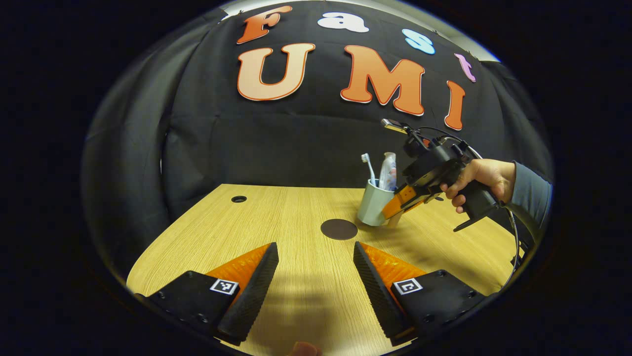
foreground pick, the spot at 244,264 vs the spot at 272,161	the spot at 244,264
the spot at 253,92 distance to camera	19.6 in
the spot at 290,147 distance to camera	24.1 in
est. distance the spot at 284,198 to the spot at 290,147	8.9 in
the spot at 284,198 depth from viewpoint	22.5 in
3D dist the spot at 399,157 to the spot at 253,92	27.6 in
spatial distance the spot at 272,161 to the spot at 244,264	22.8 in
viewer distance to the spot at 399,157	25.1 in
